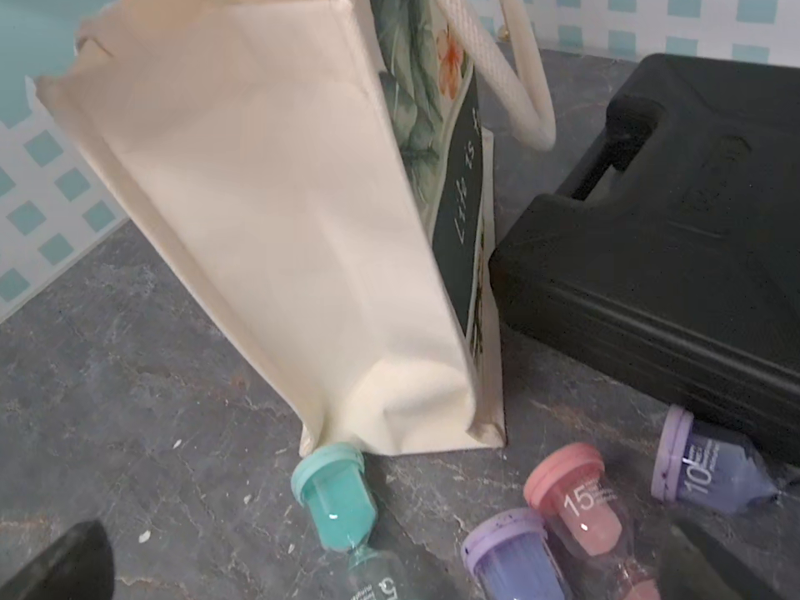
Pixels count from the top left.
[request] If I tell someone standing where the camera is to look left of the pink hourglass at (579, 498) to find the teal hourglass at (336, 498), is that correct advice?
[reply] Yes
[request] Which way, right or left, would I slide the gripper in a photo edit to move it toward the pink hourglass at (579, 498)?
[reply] Right
